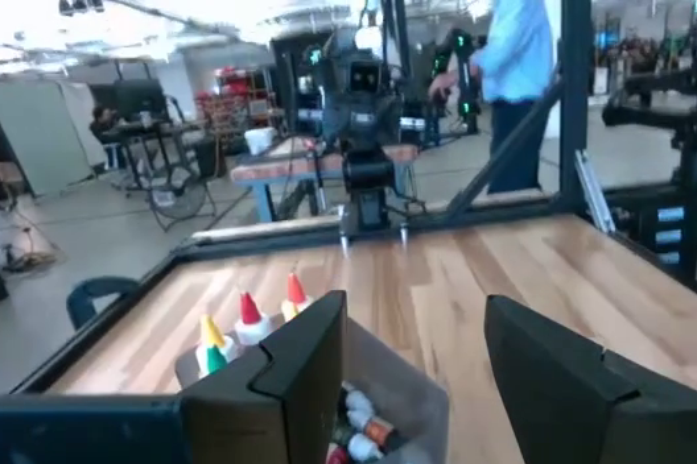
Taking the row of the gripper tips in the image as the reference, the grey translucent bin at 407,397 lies below it.
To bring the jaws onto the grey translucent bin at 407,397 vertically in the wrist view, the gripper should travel 15cm down.
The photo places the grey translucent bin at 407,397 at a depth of 30cm.
